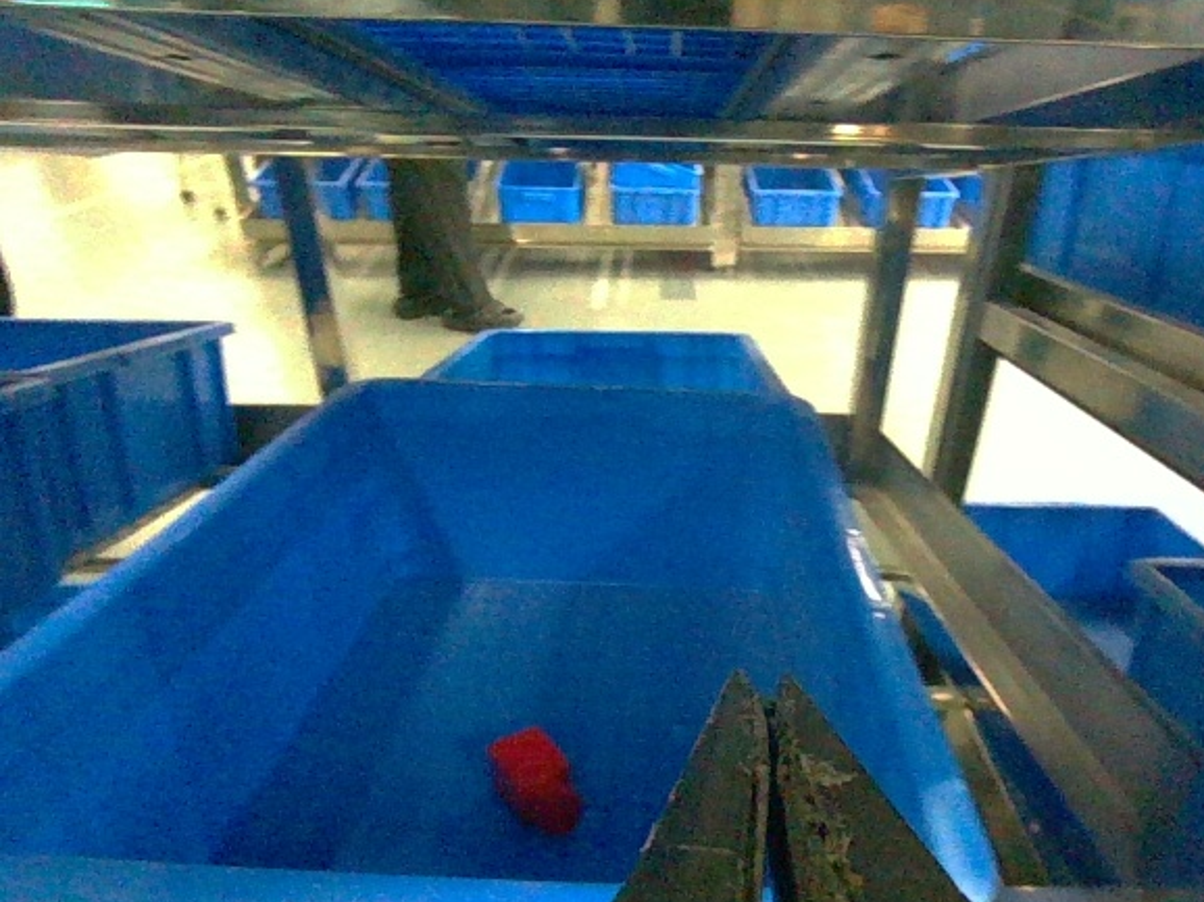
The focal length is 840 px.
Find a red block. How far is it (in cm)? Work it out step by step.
Position in the image: (530, 763)
Edge pixels: (518, 733), (552, 834)
Apparent size = sqrt((552 - 518)^2 + (834 - 733)^2) = 107 px
Real size ≈ 5.6 cm
Distance from the camera = focal length * real size / apparent size = 840 * 5.6 / 107 = 44.0 cm
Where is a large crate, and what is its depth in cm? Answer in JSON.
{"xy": [446, 567], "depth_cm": 66.2}
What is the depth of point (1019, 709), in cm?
60.3
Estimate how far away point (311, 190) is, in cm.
90.4
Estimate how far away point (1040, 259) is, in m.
0.90
